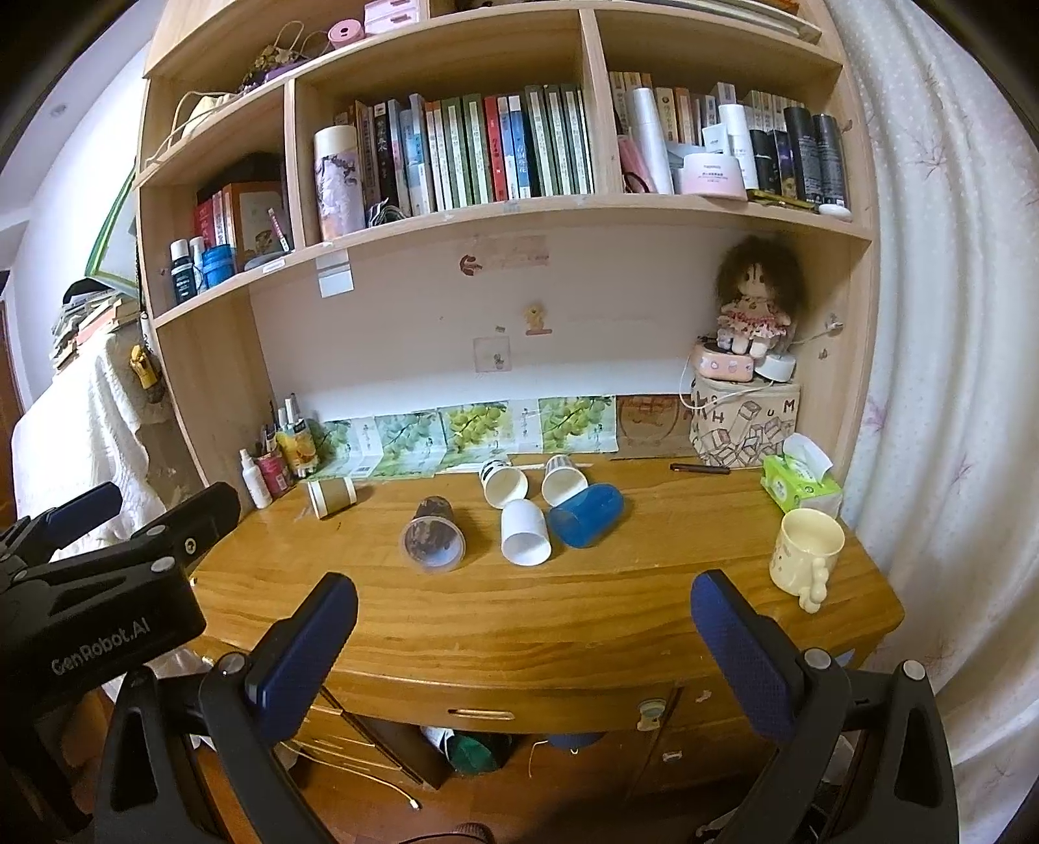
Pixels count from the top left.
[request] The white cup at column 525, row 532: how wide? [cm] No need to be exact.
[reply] 6 centimetres
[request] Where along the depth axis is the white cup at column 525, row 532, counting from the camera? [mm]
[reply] 520 millimetres
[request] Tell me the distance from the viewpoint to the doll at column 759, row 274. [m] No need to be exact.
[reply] 0.55 metres
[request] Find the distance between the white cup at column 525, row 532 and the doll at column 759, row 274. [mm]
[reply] 579 millimetres
